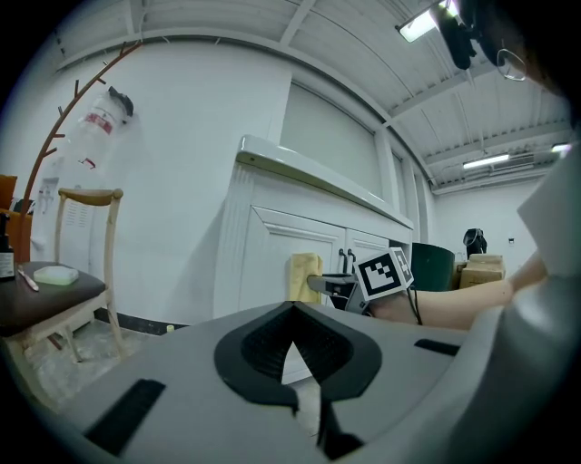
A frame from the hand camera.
> How far is the point at (411, 205) from where the picture was taken in centimeters?
roughly 207.5 centimetres
> How far is the point at (295, 214) from where the picture was taken in centimeters?
roughly 32.8 centimetres
> How far is the point at (202, 284) from where the picture was taken in centimeters?
roughly 62.5 centimetres
